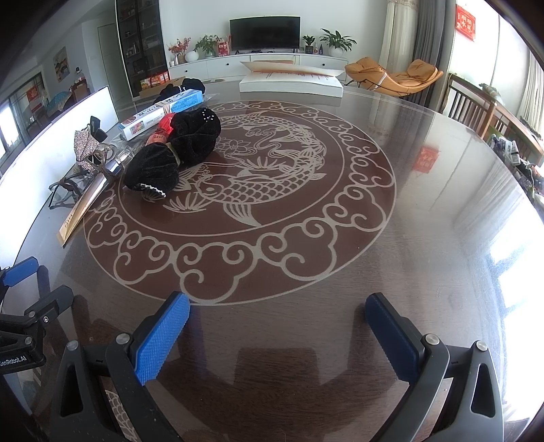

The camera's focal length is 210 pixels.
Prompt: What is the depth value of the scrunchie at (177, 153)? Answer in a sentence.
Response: The estimated depth of the scrunchie at (177, 153) from the camera is 16.8 cm.

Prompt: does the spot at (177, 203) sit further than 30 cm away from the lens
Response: No.

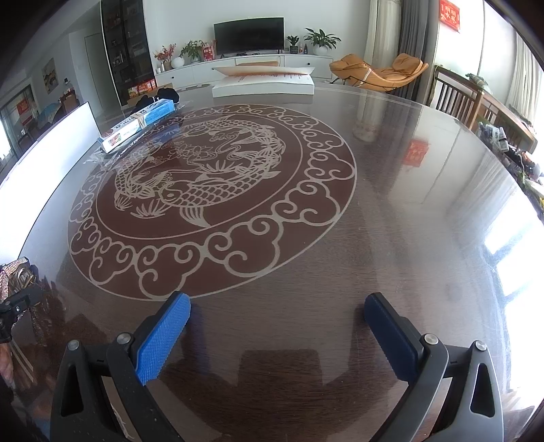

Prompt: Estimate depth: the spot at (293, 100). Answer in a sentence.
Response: In camera coordinates, the spot at (293, 100) has a depth of 31.1 cm.

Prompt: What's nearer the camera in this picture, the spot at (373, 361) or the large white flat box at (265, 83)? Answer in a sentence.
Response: Of the spot at (373, 361) and the large white flat box at (265, 83), the shallower in depth is the spot at (373, 361).

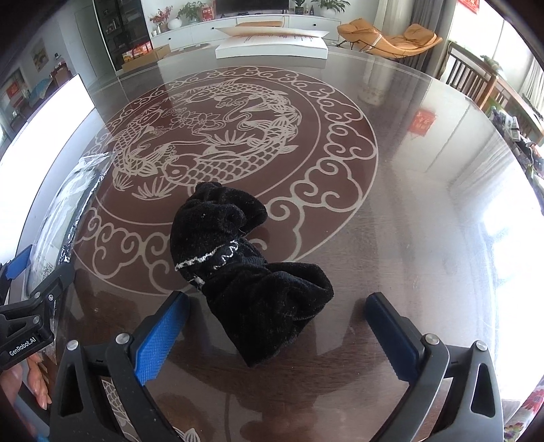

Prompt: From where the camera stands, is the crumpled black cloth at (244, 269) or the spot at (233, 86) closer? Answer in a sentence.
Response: Between the spot at (233, 86) and the crumpled black cloth at (244, 269), the nearer to the camera turns out to be the crumpled black cloth at (244, 269).

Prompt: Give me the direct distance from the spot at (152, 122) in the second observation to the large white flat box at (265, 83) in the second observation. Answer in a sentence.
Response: The vector from the spot at (152, 122) in the second observation to the large white flat box at (265, 83) in the second observation has a length of 22.0 cm.

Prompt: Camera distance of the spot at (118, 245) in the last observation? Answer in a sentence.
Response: The camera is separated from the spot at (118, 245) in the last observation by 12.5 cm.

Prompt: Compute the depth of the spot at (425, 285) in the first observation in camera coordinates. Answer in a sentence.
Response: The spot at (425, 285) in the first observation appears at a camera distance of 11.5 cm.

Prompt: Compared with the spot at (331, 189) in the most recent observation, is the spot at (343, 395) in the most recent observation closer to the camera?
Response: Yes.

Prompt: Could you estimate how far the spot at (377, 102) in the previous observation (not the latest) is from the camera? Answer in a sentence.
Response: The spot at (377, 102) in the previous observation (not the latest) is at a depth of 33.7 cm.

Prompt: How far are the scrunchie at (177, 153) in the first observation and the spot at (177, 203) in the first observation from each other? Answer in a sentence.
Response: The estimated distance from the spot at (177, 203) in the first observation to the scrunchie at (177, 153) in the first observation is 5.0 cm.

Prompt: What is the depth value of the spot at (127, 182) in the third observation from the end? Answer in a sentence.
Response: The camera's distance to the spot at (127, 182) in the third observation from the end comes out to 14.6 cm.

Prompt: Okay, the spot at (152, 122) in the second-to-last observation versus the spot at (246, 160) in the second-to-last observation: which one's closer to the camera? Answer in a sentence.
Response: Of the spot at (246, 160) in the second-to-last observation and the spot at (152, 122) in the second-to-last observation, the one nearer the lens is the spot at (246, 160) in the second-to-last observation.

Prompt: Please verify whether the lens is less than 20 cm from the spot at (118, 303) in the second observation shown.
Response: Yes.

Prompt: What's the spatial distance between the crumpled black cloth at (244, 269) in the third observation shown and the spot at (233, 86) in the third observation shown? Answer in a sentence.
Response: Measured point to point, the crumpled black cloth at (244, 269) in the third observation shown and the spot at (233, 86) in the third observation shown are 23.9 cm apart.

